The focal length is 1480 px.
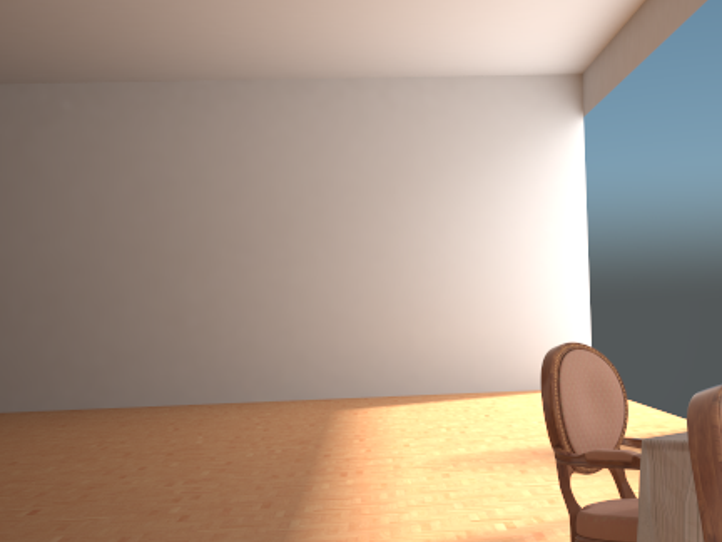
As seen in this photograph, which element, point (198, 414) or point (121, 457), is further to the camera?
point (198, 414)

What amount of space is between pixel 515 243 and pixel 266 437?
656cm

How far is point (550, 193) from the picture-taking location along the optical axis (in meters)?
18.8

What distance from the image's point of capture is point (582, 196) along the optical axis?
18.8 metres

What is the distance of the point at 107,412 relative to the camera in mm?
17884

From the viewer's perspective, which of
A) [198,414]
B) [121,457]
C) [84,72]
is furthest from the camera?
[84,72]

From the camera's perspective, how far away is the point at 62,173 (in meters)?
18.8

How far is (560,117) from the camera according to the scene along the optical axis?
18.8m

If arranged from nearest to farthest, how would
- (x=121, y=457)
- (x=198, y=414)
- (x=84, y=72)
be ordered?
(x=121, y=457) < (x=198, y=414) < (x=84, y=72)

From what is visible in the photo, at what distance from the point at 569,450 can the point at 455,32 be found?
466 inches

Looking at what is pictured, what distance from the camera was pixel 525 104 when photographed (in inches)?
740

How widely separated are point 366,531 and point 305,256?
38.5 ft

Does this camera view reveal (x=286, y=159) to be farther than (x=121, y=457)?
Yes

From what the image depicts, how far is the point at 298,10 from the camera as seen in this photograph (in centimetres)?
1467

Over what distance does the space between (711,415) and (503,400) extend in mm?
15100

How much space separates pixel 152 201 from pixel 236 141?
1.27m

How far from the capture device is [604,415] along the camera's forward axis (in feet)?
15.1

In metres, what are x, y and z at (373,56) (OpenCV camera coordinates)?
(0.16, -2.46, 17.26)

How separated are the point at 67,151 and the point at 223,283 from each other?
2464 mm

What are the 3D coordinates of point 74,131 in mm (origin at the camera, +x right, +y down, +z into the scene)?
(-3471, -1695, 18842)

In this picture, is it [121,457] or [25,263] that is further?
[25,263]

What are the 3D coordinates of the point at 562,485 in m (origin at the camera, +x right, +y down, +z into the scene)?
(0.61, 0.65, 4.46)

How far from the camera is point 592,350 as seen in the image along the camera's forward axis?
4666mm
